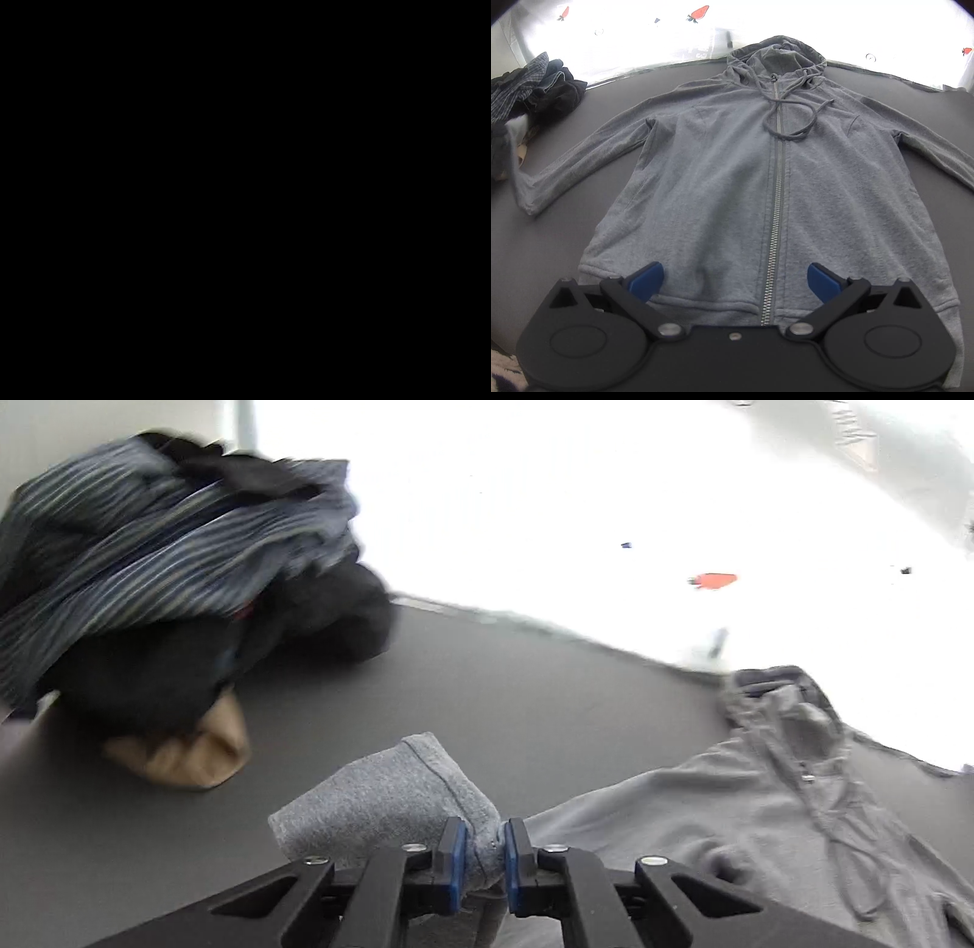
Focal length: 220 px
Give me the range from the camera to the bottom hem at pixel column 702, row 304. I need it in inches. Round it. 6 inches
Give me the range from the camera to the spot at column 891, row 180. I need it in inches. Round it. 9 inches
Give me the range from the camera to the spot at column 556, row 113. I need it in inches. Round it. 17 inches
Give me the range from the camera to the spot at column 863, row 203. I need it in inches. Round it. 8 inches
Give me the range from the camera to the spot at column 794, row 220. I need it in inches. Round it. 8 inches
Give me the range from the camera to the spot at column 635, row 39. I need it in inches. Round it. 18 inches
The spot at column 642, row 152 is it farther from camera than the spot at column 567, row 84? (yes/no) no
